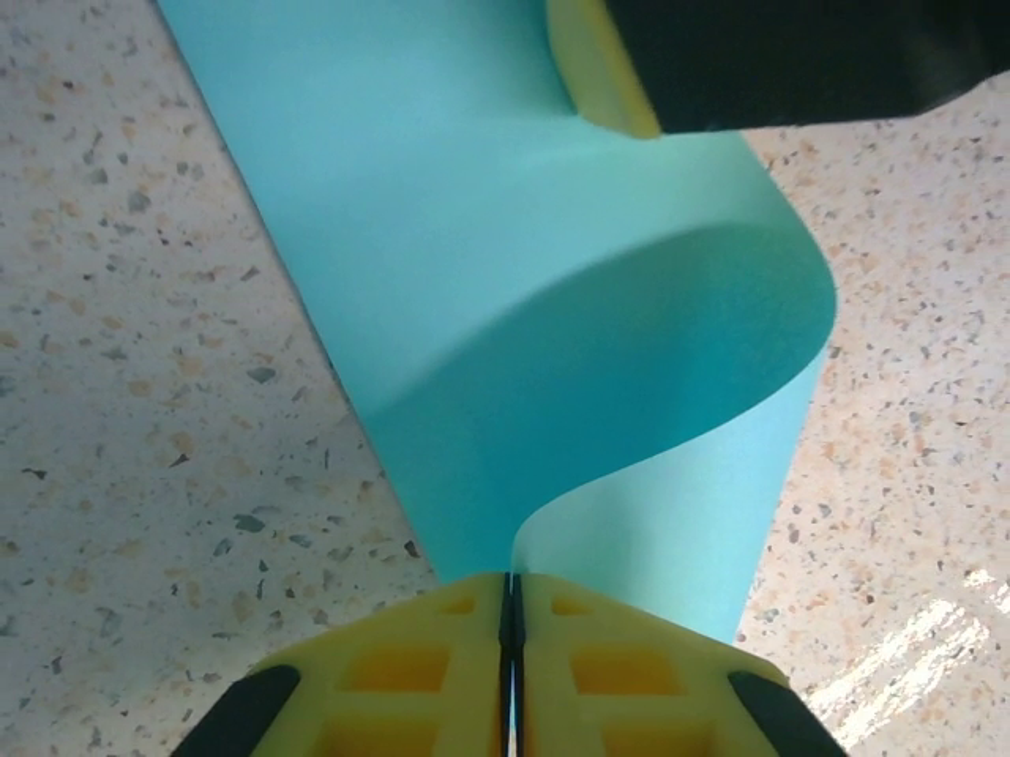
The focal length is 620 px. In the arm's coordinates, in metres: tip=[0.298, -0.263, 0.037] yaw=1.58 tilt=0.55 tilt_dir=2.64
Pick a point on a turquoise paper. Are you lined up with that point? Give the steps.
Turquoise paper: pixel (573, 316)
Where the gripper would land: (475, 556)
Offset right in the image ≈ 0.020 m
Offset up in the image ≈ 0.047 m
Image right, in the arm's axes = (cos(yaw), sin(yaw)) = (cos(1.58), sin(1.58)) = (-0.009, 1.000)
Image up, in the arm's axes = (-sin(yaw), cos(yaw)) = (-1.000, -0.009)
Move = offset right × image right + offset up × image up = 0.020 × (-0.009, 1.000) + 0.047 × (-1.000, -0.009) = (-0.047, 0.020) m
New position = tip + move = (0.298, -0.263) + (-0.047, 0.020) = (0.251, -0.243) m
Distance to move = √((-0.047)² + 0.020²) = 0.051 m
Lined up (within 0.02 m)? 0.051 ≥ 0.02, so no
